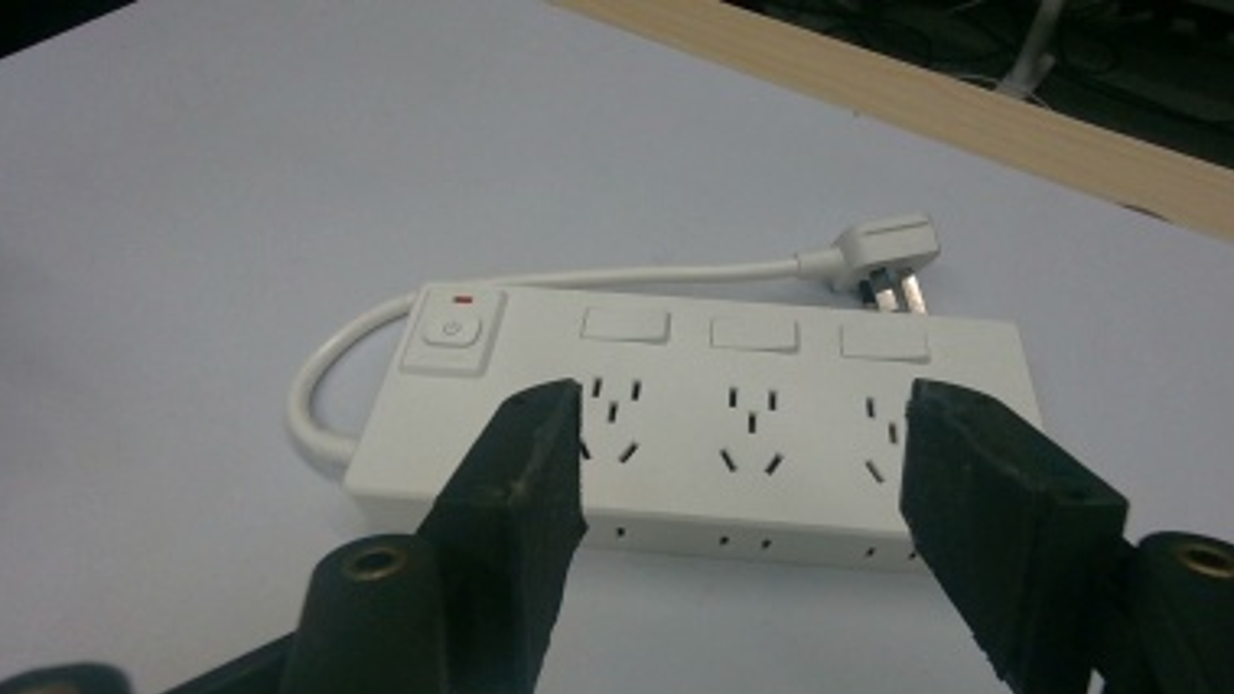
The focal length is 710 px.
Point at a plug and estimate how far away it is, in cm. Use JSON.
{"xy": [874, 259], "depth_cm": 25.7}
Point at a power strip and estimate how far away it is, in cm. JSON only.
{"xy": [743, 395], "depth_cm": 22.8}
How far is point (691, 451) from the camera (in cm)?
21.6
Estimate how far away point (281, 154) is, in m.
0.338
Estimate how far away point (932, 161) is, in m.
0.340
